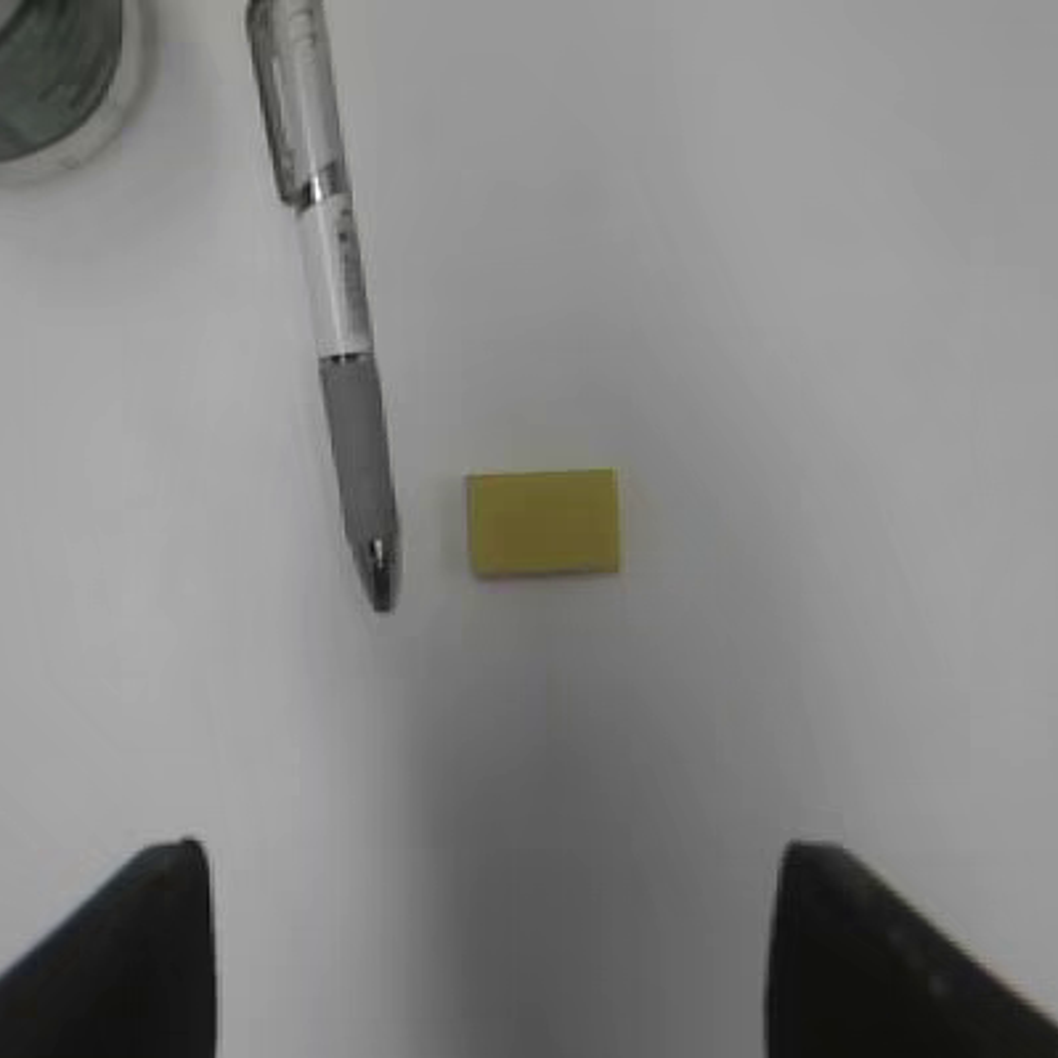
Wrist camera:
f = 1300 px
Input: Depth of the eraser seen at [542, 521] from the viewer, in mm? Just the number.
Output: 274
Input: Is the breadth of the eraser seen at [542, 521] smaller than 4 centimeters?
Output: Yes.
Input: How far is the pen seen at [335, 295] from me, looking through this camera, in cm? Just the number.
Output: 27.1
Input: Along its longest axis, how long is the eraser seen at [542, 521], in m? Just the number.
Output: 0.033
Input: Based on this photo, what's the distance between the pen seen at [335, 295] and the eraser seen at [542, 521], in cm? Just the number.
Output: 6.4
